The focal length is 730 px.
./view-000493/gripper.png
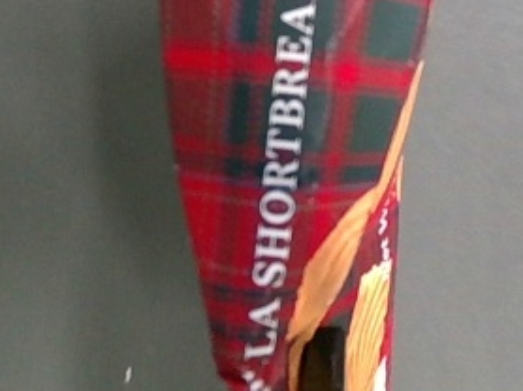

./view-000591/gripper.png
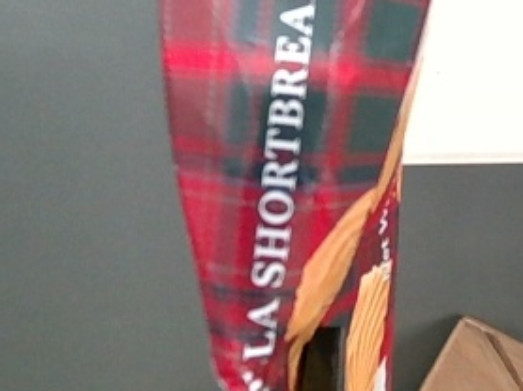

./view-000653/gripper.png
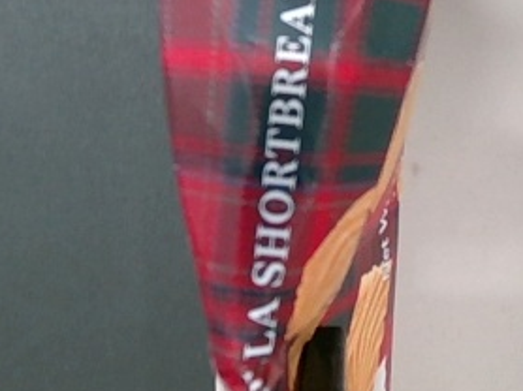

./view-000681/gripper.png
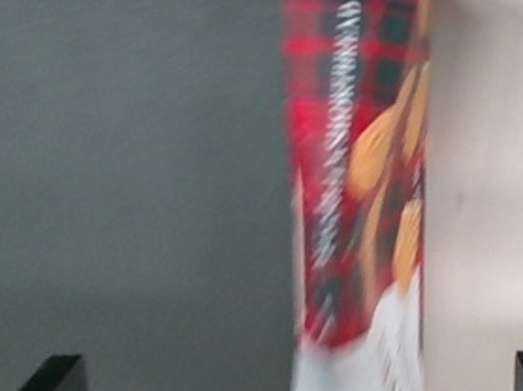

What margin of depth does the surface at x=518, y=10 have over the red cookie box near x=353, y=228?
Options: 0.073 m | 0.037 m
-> 0.073 m
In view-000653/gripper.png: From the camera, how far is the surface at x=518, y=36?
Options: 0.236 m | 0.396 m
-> 0.236 m
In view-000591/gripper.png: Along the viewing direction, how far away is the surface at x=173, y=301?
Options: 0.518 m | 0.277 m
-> 0.518 m
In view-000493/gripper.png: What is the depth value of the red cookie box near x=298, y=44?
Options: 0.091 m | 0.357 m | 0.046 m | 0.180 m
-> 0.091 m
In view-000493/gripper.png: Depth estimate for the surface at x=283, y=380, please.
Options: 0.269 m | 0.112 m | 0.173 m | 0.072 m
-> 0.112 m
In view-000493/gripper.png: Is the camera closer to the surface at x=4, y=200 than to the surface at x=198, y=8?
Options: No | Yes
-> No
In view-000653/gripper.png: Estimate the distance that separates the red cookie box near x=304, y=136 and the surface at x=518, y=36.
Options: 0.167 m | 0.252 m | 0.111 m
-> 0.167 m
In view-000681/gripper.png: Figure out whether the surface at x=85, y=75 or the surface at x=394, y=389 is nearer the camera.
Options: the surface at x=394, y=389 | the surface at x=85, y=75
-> the surface at x=394, y=389
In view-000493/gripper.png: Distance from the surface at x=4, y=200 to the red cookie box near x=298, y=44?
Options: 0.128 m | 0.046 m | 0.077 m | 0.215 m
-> 0.215 m
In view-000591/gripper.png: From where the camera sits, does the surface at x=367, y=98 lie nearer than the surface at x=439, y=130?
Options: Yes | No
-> Yes
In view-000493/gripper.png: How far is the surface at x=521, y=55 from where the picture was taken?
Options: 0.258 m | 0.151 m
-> 0.258 m
